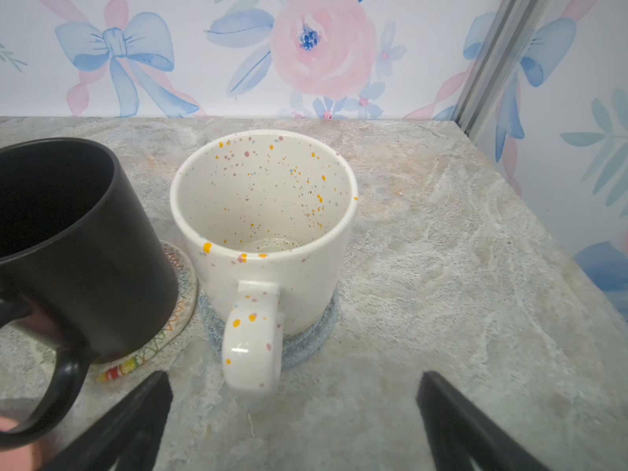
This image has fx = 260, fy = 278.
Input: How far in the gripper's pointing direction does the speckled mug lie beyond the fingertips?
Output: approximately 109 mm
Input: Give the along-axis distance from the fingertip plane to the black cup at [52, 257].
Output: approximately 27 mm
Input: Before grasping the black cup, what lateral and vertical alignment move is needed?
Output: left: 99 mm / up: 33 mm
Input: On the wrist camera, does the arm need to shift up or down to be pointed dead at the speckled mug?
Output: up
